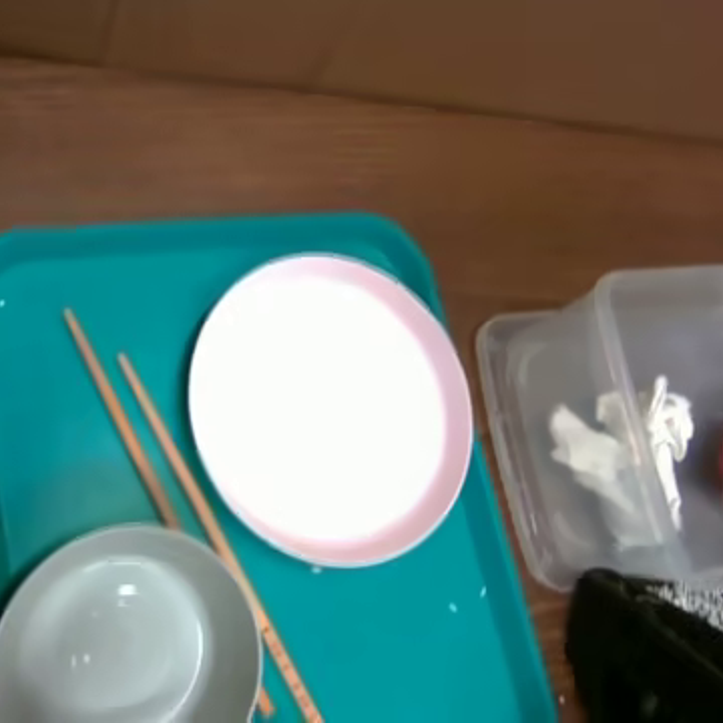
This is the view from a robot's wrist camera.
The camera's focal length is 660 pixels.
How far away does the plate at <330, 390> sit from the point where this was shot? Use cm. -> 40.5 cm
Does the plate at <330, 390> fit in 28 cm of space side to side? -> yes
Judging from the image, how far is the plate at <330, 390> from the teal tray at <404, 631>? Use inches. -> 5.9 in
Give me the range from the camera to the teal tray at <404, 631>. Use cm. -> 38.4 cm
